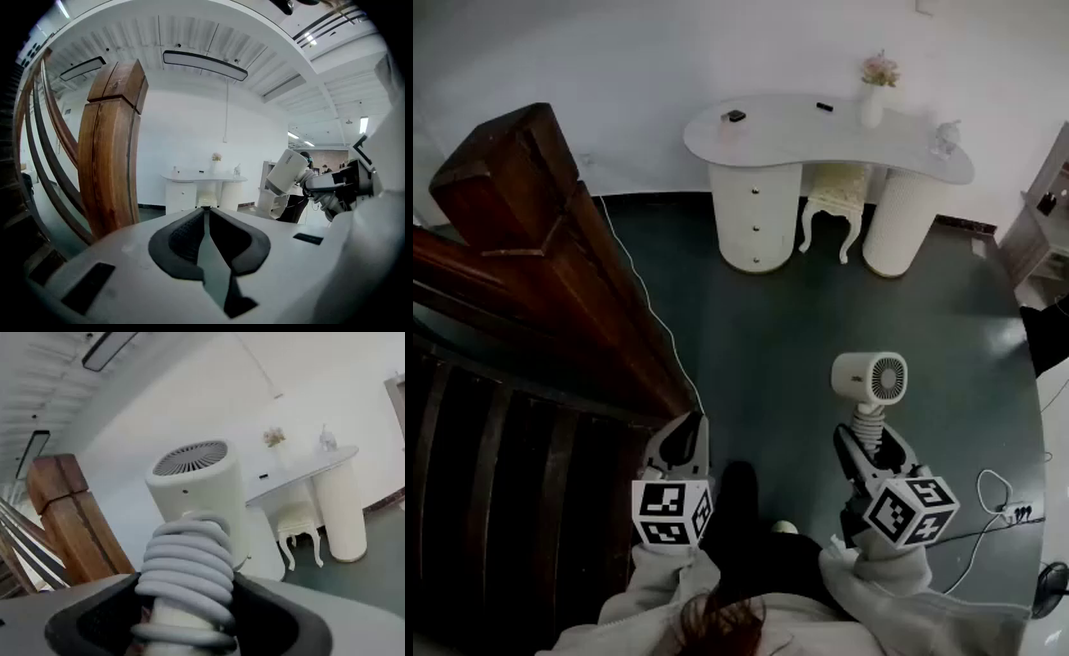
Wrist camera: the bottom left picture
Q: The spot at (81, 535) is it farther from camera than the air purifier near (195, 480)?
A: yes
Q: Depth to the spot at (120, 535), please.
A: 216.2 centimeters
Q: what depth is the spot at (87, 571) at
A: 40.0 centimeters
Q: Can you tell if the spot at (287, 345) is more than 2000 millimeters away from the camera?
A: no
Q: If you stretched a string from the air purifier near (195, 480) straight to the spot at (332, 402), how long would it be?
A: 165.2 centimeters
